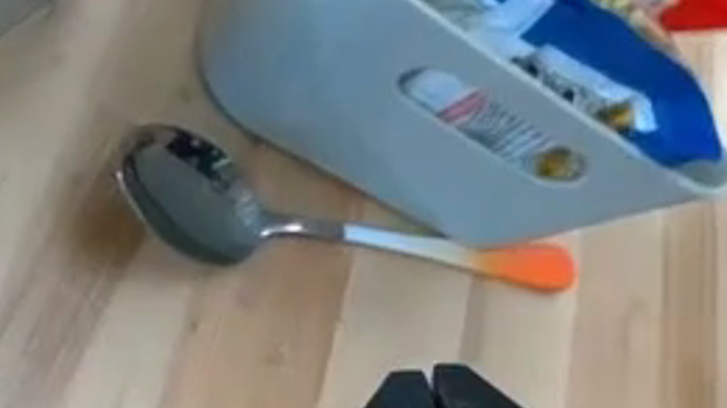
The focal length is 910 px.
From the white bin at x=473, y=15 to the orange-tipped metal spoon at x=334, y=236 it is 0.084 m.
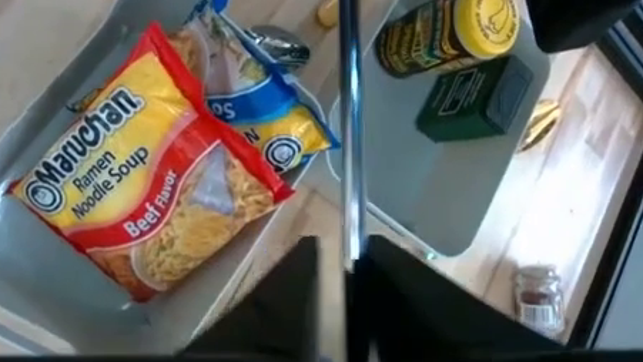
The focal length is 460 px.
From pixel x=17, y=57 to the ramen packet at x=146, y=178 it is 0.129 m.
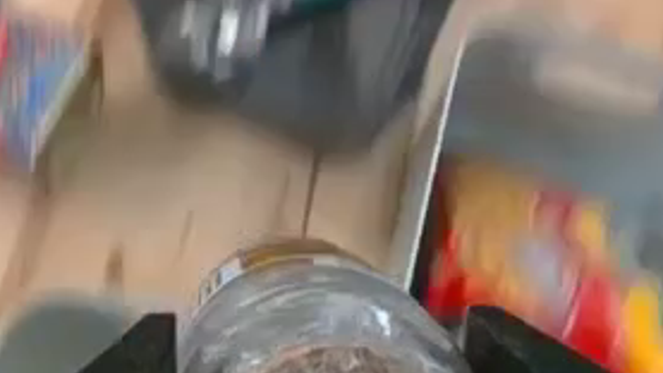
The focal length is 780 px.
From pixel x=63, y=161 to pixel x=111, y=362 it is 0.292 m.
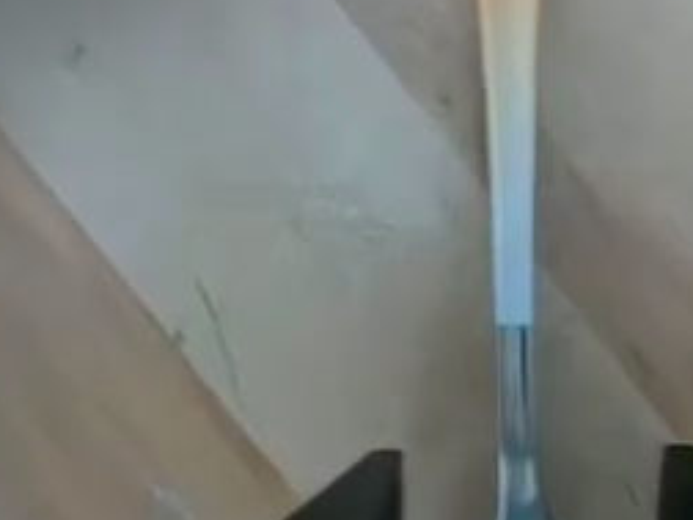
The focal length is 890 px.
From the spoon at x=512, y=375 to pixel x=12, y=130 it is 0.070 m.
